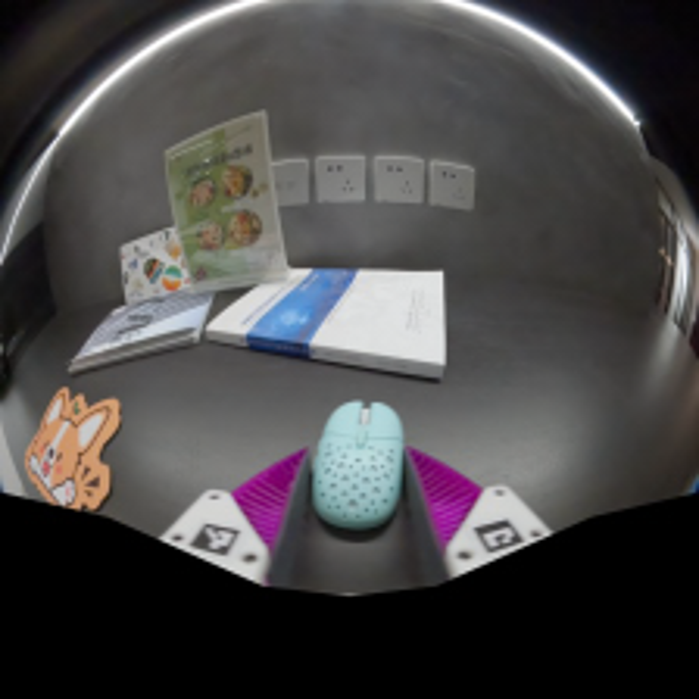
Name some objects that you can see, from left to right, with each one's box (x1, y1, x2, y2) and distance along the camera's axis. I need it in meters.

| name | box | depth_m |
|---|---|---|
| gray booklet | [69, 293, 212, 374] | 0.365 |
| white patterned card | [122, 228, 190, 306] | 0.461 |
| white box with blue band | [206, 268, 446, 378] | 0.332 |
| white wall socket | [271, 159, 309, 206] | 0.412 |
| white wall socket | [315, 156, 365, 203] | 0.413 |
| white wall socket | [374, 156, 424, 203] | 0.409 |
| white wall socket | [431, 162, 474, 209] | 0.402 |

